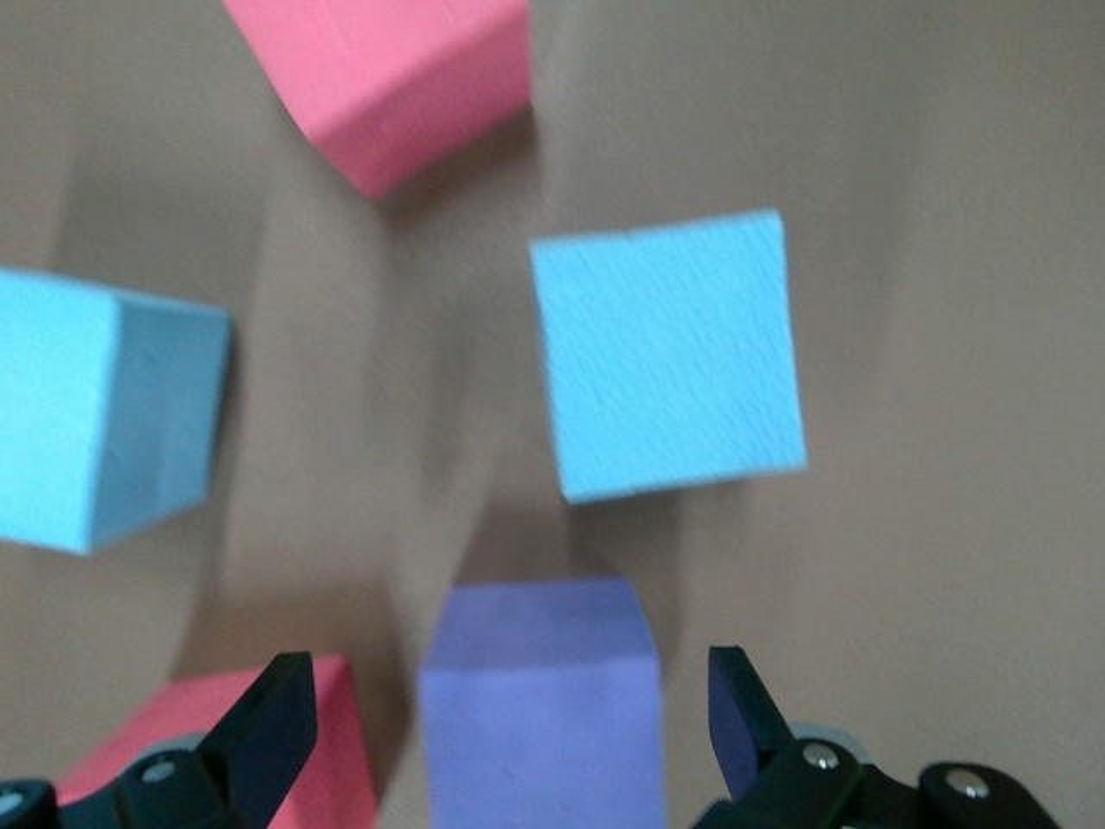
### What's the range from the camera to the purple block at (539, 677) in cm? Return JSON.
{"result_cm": 15.8}

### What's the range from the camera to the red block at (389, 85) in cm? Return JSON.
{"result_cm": 15.2}

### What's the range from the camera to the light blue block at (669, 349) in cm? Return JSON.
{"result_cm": 15.5}

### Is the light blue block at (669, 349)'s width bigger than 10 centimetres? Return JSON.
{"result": false}

